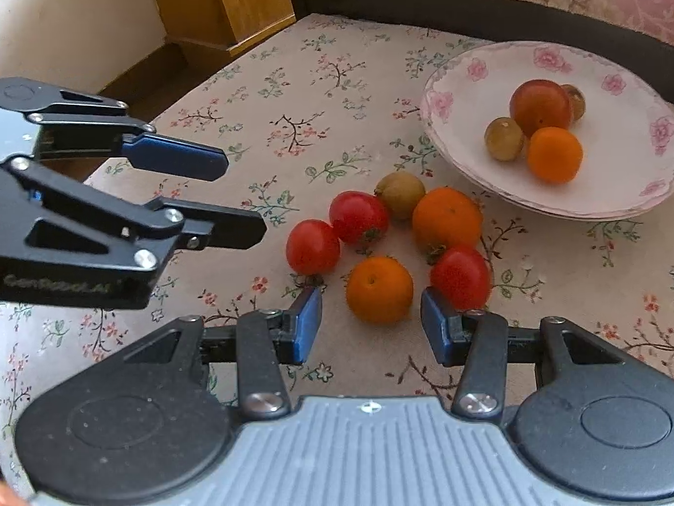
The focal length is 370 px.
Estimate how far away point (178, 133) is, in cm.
30.4
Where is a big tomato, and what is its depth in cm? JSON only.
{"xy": [357, 215], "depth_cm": 18.6}
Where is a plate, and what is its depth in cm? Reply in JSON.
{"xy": [631, 138], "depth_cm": 20.3}
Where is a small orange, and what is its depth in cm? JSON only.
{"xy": [555, 153], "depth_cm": 18.2}
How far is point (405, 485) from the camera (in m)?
0.040
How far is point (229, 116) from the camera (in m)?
0.305
